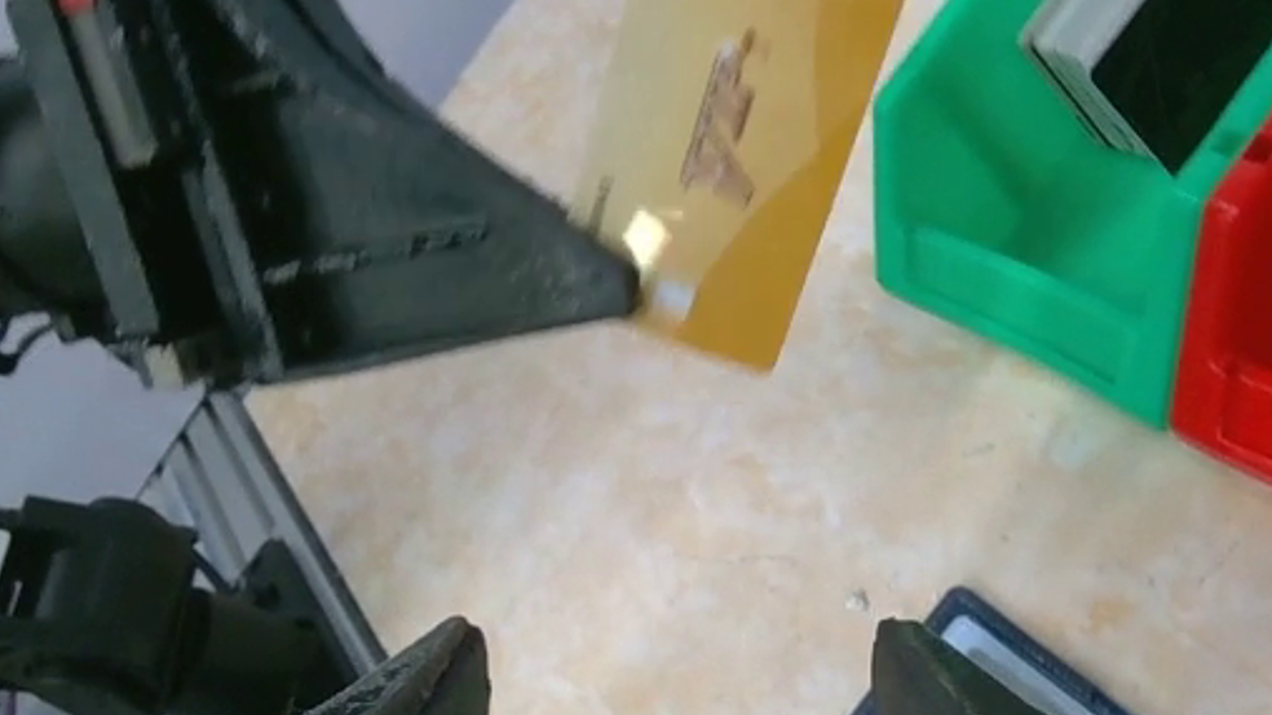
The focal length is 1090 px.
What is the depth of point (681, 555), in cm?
42.4
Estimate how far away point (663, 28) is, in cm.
21.9
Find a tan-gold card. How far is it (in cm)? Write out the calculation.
Position in the image: (761, 18)
Endpoints: (603, 97), (841, 176)
Size in pixels = √((841 - 603)² + (176 - 97)²) = 251 px
Real size ≈ 5.2 cm
Distance from the camera = focal length · real size / size in pixels = 1090 · 5.2 / 251 = 22.6 cm
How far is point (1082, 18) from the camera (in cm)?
32.8
